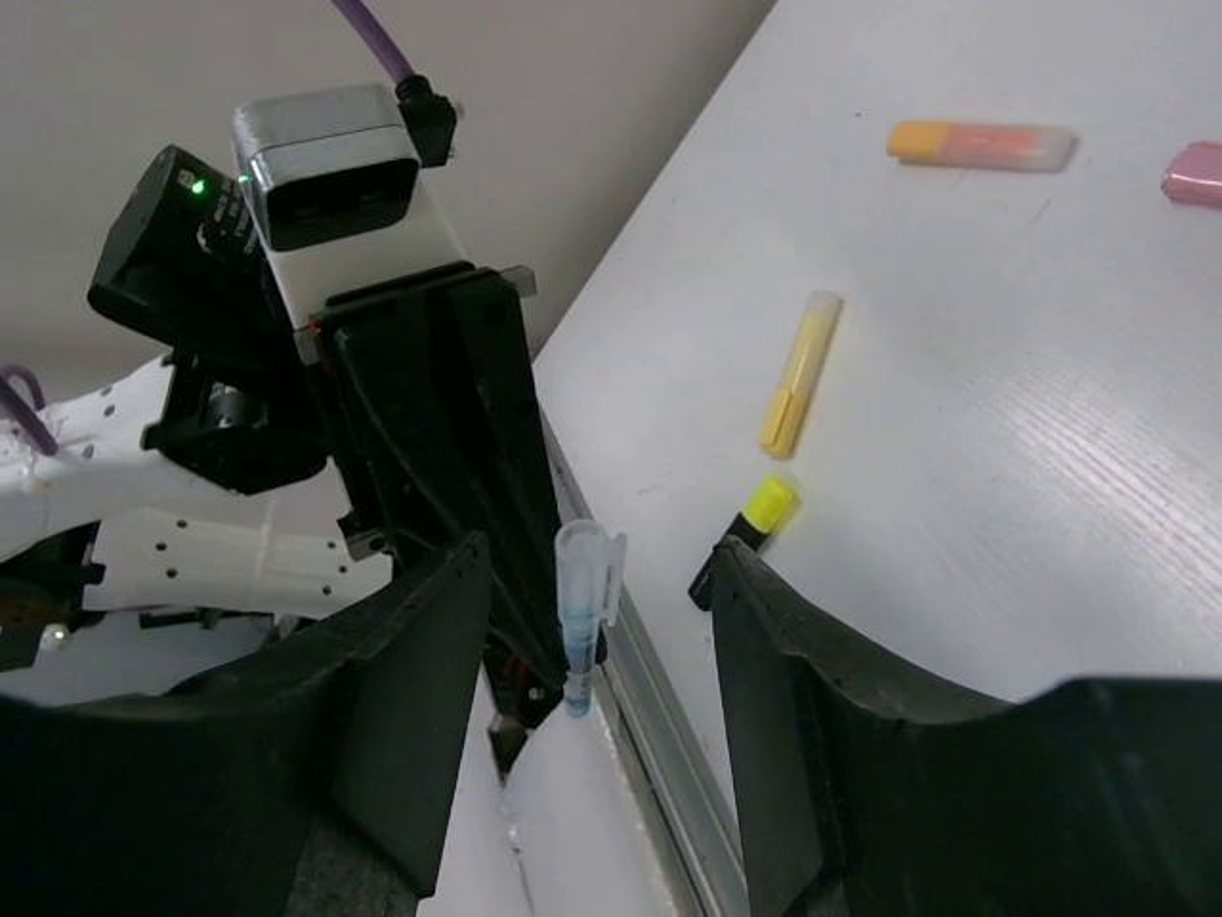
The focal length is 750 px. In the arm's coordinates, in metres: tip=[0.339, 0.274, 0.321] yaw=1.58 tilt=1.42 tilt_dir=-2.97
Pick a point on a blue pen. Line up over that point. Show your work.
Blue pen: pixel (587, 553)
Going straight down, the gripper lands at: (1119, 706)
Gap right in the picture: about -0.009 m
Gap up in the picture: about 0.003 m
Picture right, in the arm's axes = (cos(yaw), sin(yaw)) = (cos(1.58), sin(1.58)) = (-0.009, 1.000)
Picture up, in the arm's axes = (-sin(yaw), cos(yaw)) = (-1.000, -0.009)
Move = gap right * picture right + gap up * picture up = -0.009 * (-0.009, 1.000) + 0.003 * (-1.000, -0.009) = (-0.003, -0.009) m
Goal = tip + move = (0.339, 0.274) + (-0.003, -0.009) = (0.336, 0.265) m
Length of the move = sqrt((-0.003)^2 + (-0.009)^2) = 0.009 m
Lined up before moving (within 0.02 m)? 0.009 < 0.02, so yes
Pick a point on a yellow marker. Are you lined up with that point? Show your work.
Yellow marker: pixel (812, 339)
Going straight down, the gripper lands at: (1119, 706)
Gap right in the picture: about -0.120 m
Gap up in the picture: about 0.253 m
Picture right, in the arm's axes = (cos(yaw), sin(yaw)) = (cos(1.58), sin(1.58)) = (-0.009, 1.000)
Picture up, in the arm's axes = (-sin(yaw), cos(yaw)) = (-1.000, -0.009)
Move = gap right * picture right + gap up * picture up = -0.120 * (-0.009, 1.000) + 0.253 * (-1.000, -0.009) = (-0.252, -0.122) m
Goal = tip + move = (0.339, 0.274) + (-0.252, -0.122) = (0.087, 0.152) m
Length of the move = sqrt((-0.252)^2 + (-0.122)^2) = 0.280 m
Lined up (within 0.02 m)? 0.280 >= 0.02, so no
